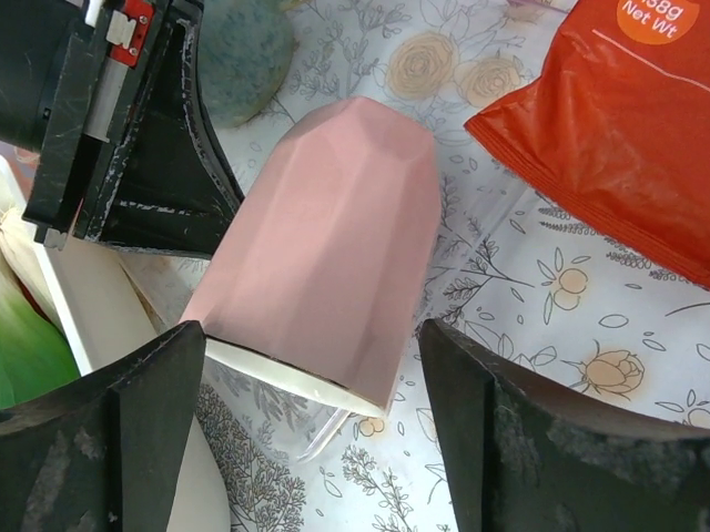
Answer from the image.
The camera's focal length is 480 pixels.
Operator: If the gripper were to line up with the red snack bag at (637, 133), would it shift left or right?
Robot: right
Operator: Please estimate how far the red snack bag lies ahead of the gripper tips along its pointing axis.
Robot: approximately 2.6 in
